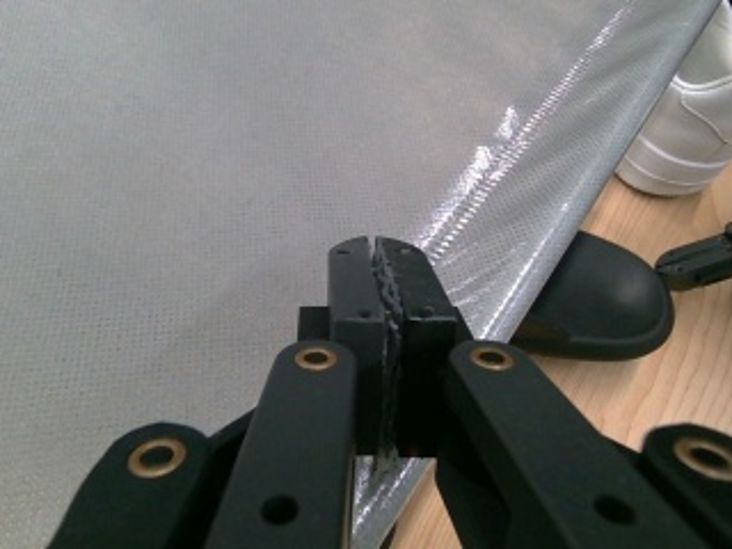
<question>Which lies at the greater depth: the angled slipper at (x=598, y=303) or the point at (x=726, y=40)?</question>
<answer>point at (x=726, y=40)</answer>
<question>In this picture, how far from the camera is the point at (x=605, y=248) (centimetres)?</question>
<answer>32.8</answer>
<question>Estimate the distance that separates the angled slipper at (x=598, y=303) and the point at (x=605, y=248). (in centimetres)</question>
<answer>4.2</answer>
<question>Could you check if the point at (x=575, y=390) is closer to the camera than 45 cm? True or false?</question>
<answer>True.</answer>
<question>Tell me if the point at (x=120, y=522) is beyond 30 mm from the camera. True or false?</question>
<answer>True.</answer>
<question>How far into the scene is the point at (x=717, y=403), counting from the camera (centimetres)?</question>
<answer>33.6</answer>
